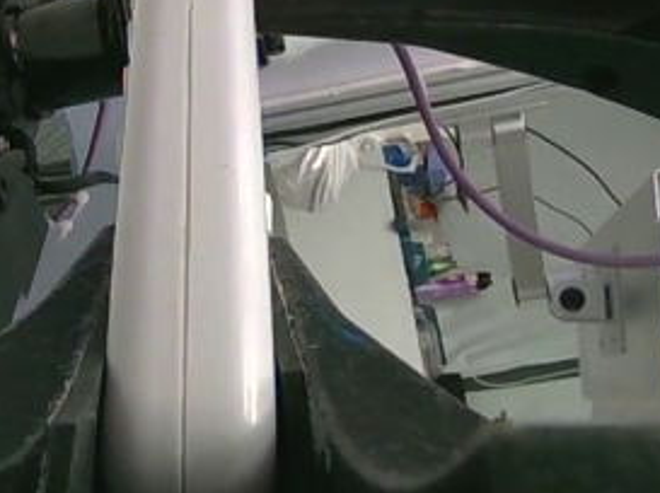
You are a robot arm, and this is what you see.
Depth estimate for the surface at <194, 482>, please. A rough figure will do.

8 cm.

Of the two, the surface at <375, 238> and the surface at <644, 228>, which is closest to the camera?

The surface at <644, 228>.

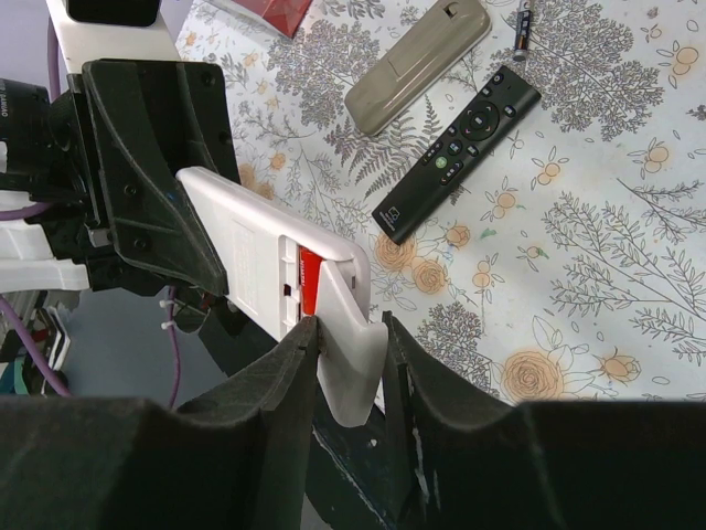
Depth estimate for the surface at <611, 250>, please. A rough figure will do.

27 cm.

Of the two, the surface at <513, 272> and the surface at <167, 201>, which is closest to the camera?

The surface at <167, 201>.

